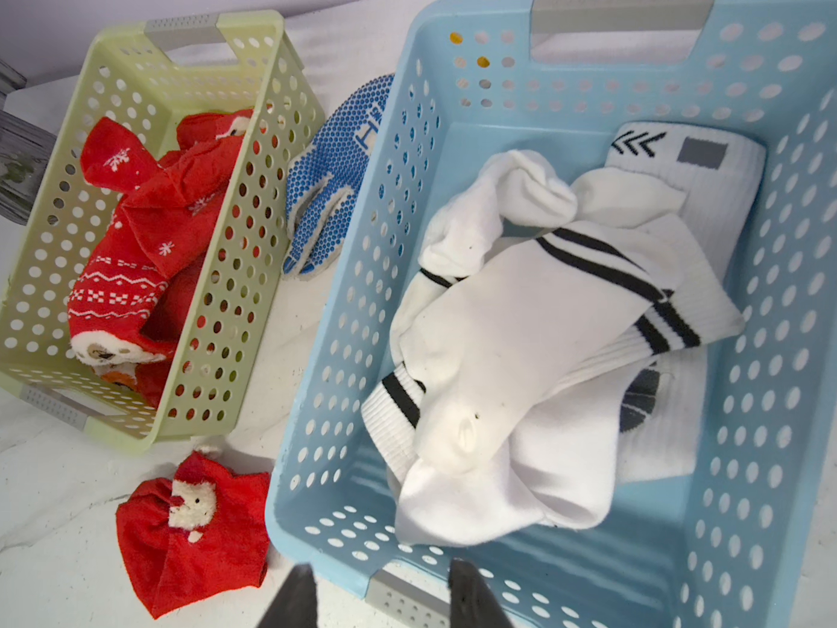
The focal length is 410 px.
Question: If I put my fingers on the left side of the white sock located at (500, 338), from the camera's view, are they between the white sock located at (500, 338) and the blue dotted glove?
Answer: yes

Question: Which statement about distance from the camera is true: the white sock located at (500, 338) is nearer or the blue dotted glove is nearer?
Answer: the white sock is nearer

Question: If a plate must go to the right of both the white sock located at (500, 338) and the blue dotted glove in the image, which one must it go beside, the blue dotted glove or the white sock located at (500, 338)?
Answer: the white sock

